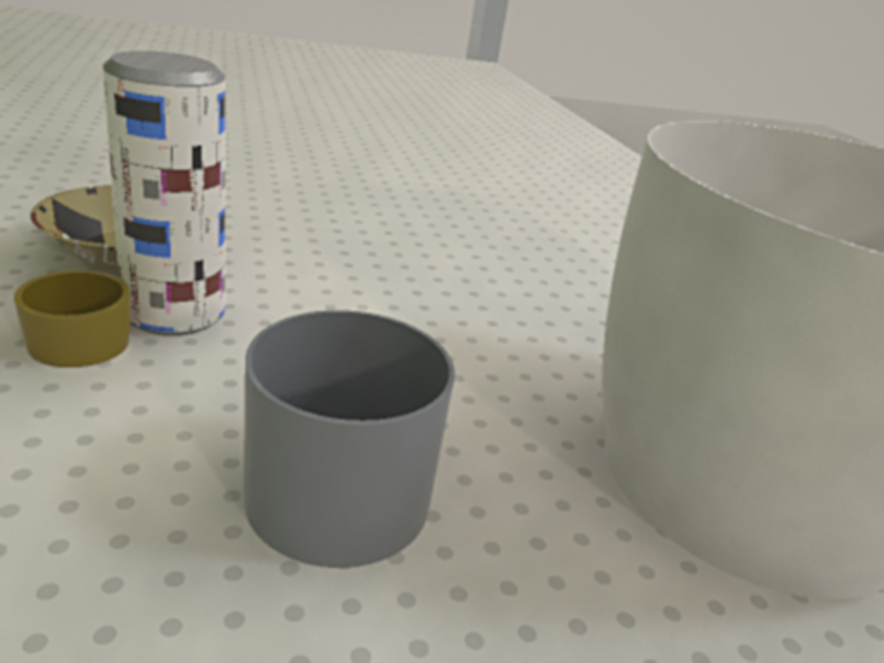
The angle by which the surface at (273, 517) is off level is 90°.
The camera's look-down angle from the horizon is 29°.
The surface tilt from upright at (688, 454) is 11°.
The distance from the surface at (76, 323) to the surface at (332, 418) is 168 mm.
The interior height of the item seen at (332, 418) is 59 mm.
